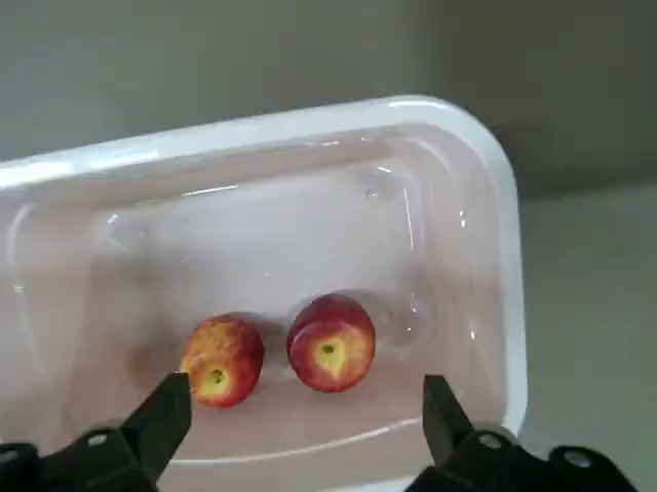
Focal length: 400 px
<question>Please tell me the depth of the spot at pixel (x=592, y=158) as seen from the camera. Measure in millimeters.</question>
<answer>about 348 mm</answer>
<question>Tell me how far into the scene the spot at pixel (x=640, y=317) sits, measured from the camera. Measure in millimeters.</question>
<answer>about 382 mm</answer>
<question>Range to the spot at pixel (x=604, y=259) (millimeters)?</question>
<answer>about 368 mm</answer>
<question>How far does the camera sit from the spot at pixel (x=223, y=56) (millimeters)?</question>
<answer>about 325 mm</answer>
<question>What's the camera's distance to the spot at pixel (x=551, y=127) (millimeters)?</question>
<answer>about 341 mm</answer>
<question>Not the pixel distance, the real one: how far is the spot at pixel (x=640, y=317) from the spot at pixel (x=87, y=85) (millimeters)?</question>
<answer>about 543 mm</answer>
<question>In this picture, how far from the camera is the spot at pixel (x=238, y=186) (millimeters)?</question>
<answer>about 344 mm</answer>
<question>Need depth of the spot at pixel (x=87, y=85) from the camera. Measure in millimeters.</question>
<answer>about 328 mm</answer>
